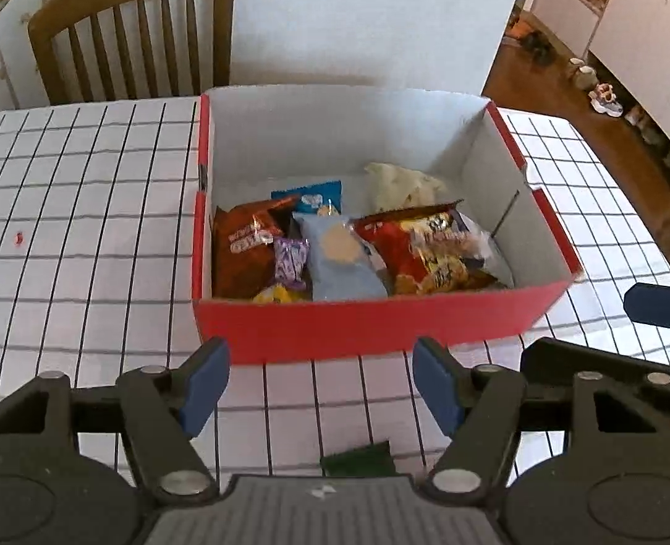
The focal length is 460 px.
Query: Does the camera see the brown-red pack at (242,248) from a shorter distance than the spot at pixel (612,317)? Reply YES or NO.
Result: YES
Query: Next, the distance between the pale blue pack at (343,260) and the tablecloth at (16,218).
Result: ~13.3 inches
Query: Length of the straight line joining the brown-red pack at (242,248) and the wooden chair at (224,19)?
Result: ~30.7 inches
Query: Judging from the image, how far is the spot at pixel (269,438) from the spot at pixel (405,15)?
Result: ~45.8 inches
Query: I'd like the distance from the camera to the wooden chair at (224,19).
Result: ~35.2 inches
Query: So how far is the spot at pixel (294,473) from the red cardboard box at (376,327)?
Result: ~4.8 inches
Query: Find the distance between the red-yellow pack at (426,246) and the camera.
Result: ~14.3 inches
